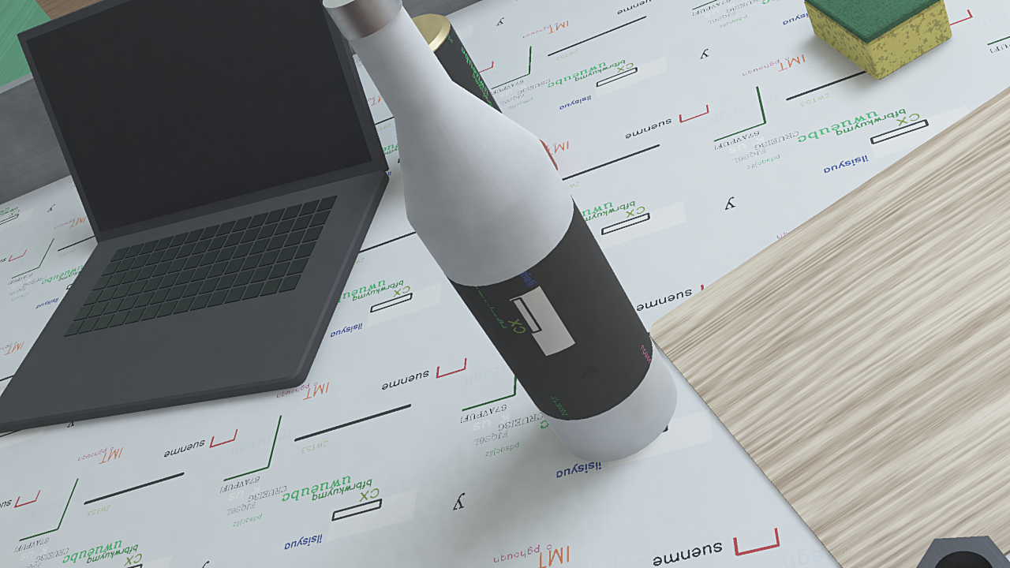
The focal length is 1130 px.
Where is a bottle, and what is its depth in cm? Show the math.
Position in the image: (514, 245)
Edges: (431, 253), (562, 180)
Apparent span = √((562 − 431)² + (253 − 180)²) = 150 px
Actual span ≈ 7.3 cm
Distance = focal length × actual span ÷ apparent span = 1130 × 7.3 ÷ 150 = 55.0 cm
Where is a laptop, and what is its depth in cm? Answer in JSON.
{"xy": [198, 201], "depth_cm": 105.3}
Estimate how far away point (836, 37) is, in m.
0.795
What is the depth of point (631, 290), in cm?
73.2
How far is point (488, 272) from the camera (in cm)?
54.5
